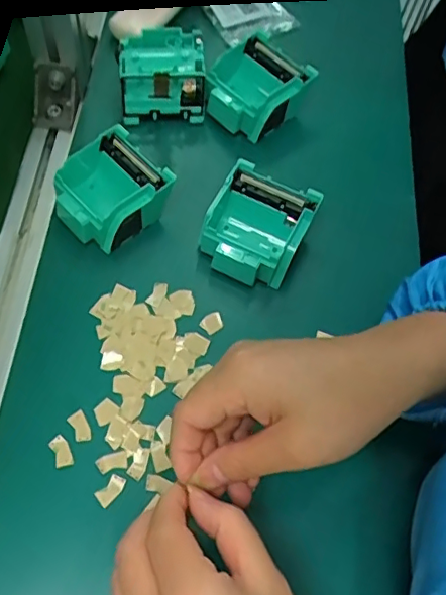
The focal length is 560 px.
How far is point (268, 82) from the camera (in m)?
0.463
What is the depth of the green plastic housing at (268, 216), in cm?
42.8
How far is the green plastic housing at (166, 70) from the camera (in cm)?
48.9
